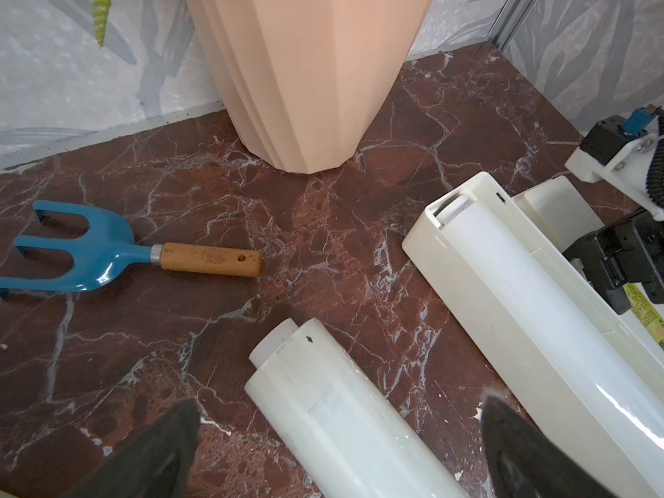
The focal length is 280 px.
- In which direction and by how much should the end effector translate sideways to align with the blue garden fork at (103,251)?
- left: 19.0 centimetres
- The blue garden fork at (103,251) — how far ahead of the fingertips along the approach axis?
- 14.4 centimetres
